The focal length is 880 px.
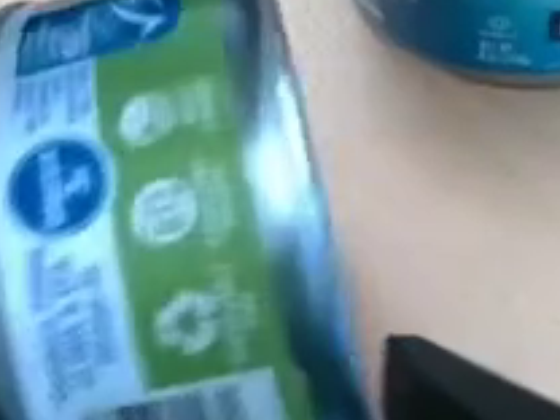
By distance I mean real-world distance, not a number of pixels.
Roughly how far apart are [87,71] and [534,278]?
99 millimetres

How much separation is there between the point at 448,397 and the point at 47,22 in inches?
2.26

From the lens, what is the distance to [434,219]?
168mm

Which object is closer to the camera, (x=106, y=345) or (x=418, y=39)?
(x=106, y=345)

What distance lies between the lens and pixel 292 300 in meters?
0.077

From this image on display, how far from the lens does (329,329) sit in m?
0.079

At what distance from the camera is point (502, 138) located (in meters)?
0.174

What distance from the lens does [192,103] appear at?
80 mm

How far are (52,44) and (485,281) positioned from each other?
9.7cm

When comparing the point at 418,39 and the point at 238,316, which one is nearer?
the point at 238,316

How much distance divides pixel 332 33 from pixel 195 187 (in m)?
0.125

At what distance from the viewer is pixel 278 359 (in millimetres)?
78

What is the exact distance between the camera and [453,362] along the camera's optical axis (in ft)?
0.322

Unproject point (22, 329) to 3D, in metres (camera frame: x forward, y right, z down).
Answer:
(0.078, -0.024, 0.011)

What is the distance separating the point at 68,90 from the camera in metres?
0.083

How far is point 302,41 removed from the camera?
0.647ft

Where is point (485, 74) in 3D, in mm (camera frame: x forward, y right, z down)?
(175, 38, -26)

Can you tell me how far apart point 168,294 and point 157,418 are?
0.012 metres

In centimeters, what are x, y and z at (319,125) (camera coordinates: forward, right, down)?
(18.4, 0.7, -1.7)
